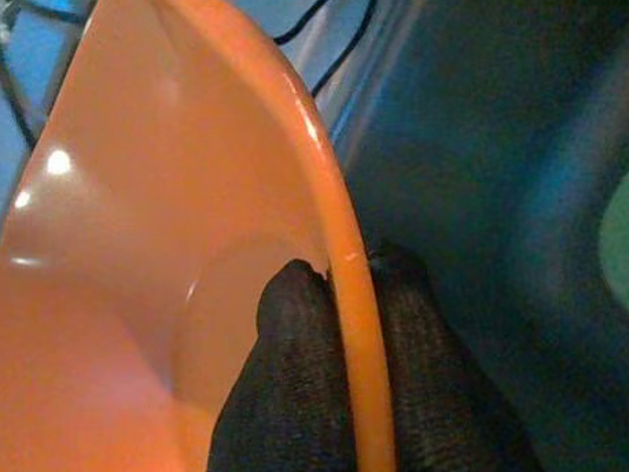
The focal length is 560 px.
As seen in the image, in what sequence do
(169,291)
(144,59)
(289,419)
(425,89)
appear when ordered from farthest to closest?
(425,89), (169,291), (144,59), (289,419)

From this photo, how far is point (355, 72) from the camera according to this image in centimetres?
41.9

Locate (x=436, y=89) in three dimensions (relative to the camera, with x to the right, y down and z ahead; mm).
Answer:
(83, -99, 383)

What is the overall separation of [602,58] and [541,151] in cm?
7.6

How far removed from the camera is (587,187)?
381 mm

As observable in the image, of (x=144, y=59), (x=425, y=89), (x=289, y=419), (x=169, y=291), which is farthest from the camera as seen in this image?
(x=425, y=89)

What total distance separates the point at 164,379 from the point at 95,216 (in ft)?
0.21

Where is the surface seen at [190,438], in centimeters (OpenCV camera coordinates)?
(-4.4, 7.1, 19.2)

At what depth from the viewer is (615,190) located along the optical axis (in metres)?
0.37

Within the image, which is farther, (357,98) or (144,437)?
(357,98)

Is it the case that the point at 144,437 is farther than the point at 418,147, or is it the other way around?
the point at 418,147

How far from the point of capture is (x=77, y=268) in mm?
207

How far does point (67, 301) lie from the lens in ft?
0.69

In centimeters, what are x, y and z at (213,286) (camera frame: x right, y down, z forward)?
(-3.2, 1.6, 17.8)

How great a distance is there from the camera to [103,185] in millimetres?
189

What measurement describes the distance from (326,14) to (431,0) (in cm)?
9.8

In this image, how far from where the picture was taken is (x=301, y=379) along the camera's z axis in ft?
0.21

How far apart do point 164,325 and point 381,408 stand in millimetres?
152

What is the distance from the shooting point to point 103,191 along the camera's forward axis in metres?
0.19

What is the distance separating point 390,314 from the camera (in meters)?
0.07

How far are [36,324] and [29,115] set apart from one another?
9.46 inches

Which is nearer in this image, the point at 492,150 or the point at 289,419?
the point at 289,419

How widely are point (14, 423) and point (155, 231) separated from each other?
0.09 metres
